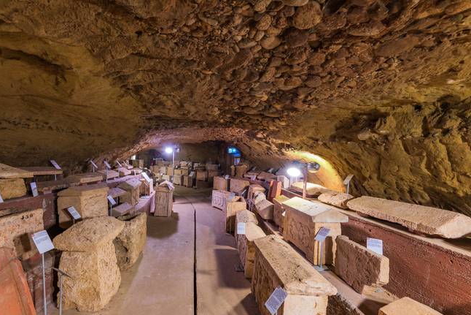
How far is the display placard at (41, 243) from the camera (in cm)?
222.3
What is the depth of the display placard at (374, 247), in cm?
278.7
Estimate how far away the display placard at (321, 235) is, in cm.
323.8
